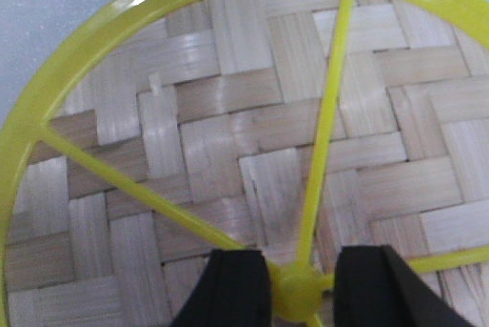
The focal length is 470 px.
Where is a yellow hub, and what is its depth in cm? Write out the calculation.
Location: (297, 281)
Edge pixels: (297, 264), (297, 321)
Span in pixels = 321 - 264 = 57 px
Actual span ~ 1.6 cm
Depth = focal length * actual span / span in pixels = 470 * 1.6 / 57 = 13.2 cm
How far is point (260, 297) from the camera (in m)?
0.09
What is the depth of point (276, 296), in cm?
13.0
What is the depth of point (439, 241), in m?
0.14
